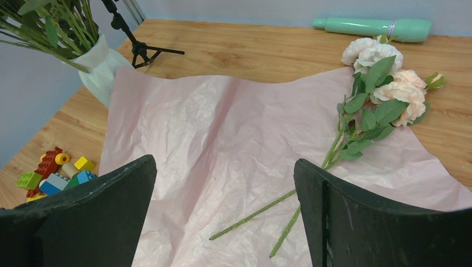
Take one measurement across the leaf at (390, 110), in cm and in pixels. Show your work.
True span ≈ 3.3 cm
Edge pixels: (385, 101), (396, 118)
Span in the image = √((396 − 385)² + (118 − 101)²) = 20 px
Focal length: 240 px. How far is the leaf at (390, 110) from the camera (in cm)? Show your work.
Distance from the camera = focal length × true span ÷ span in the image = 240 × 3.3 ÷ 20 = 39.6 cm
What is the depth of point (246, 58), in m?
0.599
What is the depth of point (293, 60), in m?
0.554
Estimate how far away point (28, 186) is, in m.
0.491
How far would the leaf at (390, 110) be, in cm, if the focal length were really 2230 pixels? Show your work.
Distance from the camera = focal length × true span ÷ span in the image = 2230 × 3.3 ÷ 20 = 367.9 cm
